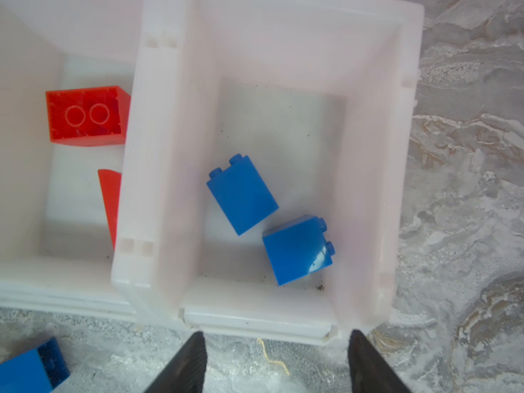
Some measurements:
Working leftmost-first in the camera view, which should be grasped before the other, the blue brick located at (x=236, y=185) or the blue lego located at (x=28, y=377)?
The blue lego
Does a tool sliding straight from the red lego located at (x=87, y=113) to the blue brick located at (x=236, y=185) move toward the image's left edge?
No
Want the blue lego located at (x=28, y=377) farther from the image centre? Push it from which side, right or left?
Right
